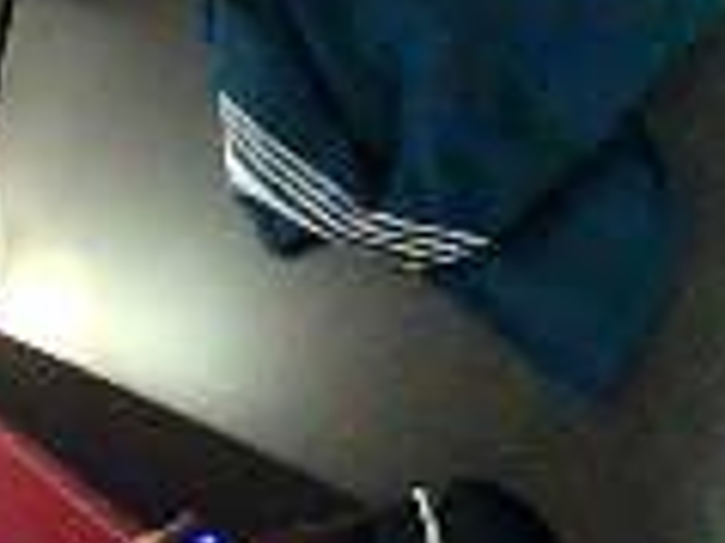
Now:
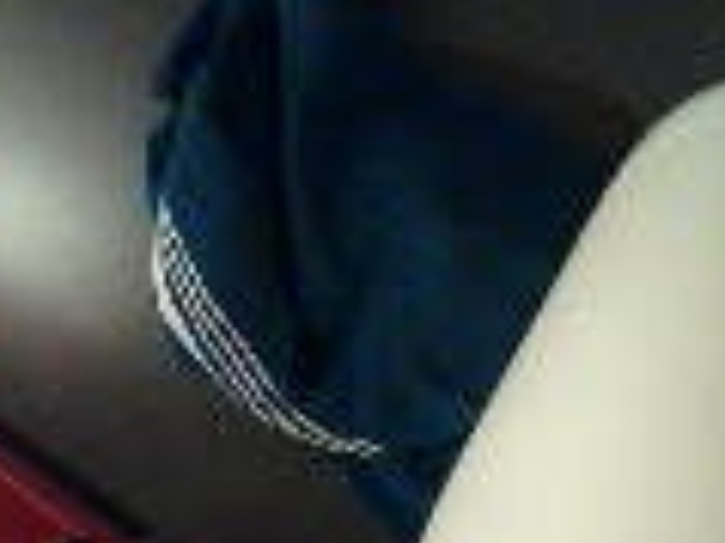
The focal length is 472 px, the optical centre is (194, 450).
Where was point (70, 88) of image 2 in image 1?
[155, 72]
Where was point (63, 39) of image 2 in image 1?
[147, 42]
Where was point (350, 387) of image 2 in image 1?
[414, 182]
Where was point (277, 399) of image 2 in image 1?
[348, 205]
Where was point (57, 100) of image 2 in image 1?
[147, 84]
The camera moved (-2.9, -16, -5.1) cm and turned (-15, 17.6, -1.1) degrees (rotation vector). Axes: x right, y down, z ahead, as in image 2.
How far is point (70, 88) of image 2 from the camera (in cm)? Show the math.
Same point in image 1: (155, 72)
Lens distortion: too large to triangulate
Depth by eye: about 27.8 cm
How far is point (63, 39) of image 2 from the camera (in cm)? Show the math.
Same point in image 1: (147, 42)
Lens distortion: too large to triangulate
Depth by eye: about 26.4 cm
